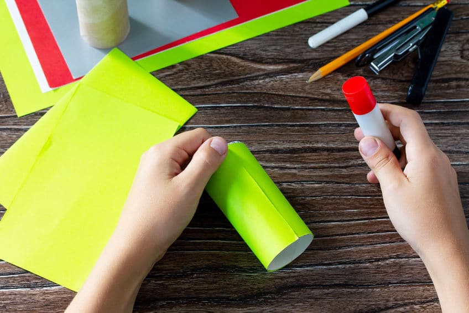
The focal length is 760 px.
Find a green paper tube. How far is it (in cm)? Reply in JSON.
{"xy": [258, 209], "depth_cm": 54.3}
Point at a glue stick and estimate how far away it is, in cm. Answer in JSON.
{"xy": [368, 111], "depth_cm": 53.0}
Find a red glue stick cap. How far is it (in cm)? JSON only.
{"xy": [358, 95], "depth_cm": 51.7}
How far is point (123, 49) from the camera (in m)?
0.65
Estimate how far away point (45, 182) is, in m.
0.59
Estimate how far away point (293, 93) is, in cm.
63.4
